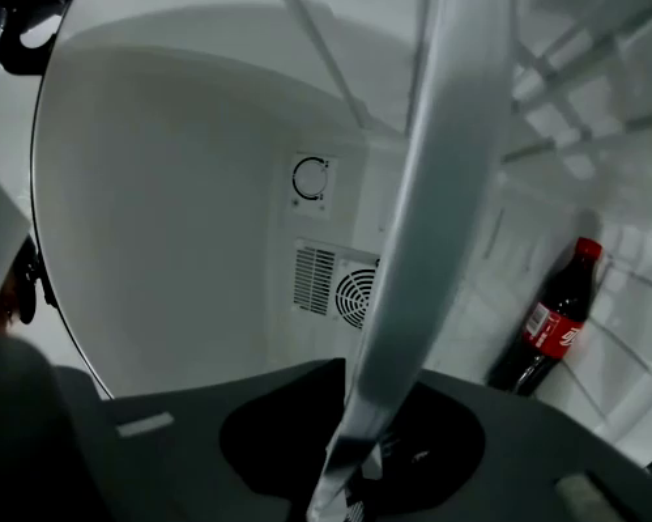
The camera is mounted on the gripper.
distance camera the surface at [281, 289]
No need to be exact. 25 centimeters
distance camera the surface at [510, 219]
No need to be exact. 14 centimeters
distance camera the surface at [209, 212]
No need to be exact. 16 centimeters
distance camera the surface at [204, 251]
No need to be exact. 17 centimeters
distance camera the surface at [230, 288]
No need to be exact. 20 centimeters
